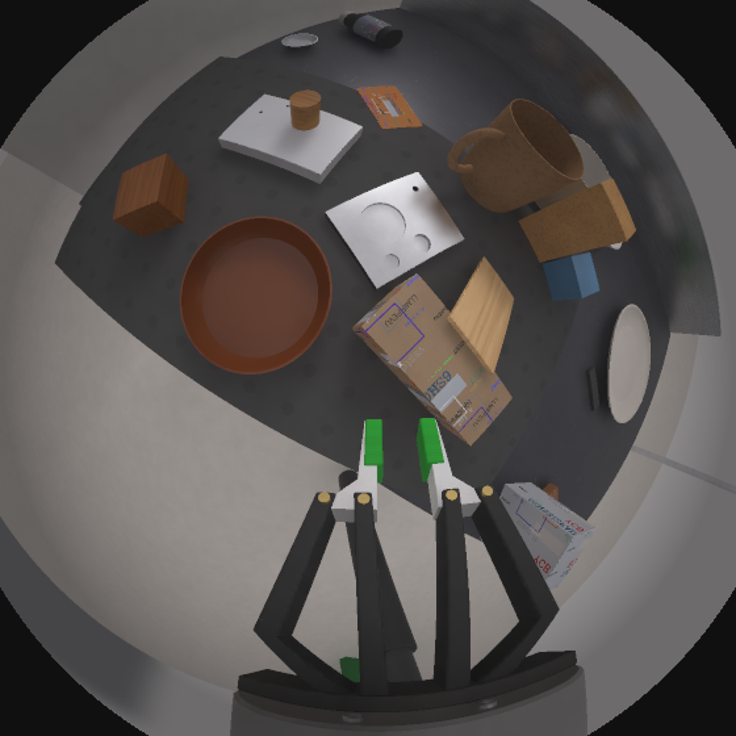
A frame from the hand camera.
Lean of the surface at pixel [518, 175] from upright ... 1 deg
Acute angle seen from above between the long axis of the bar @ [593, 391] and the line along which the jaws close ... 64 deg
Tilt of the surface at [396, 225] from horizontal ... 1 deg
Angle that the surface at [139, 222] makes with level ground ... 90 deg
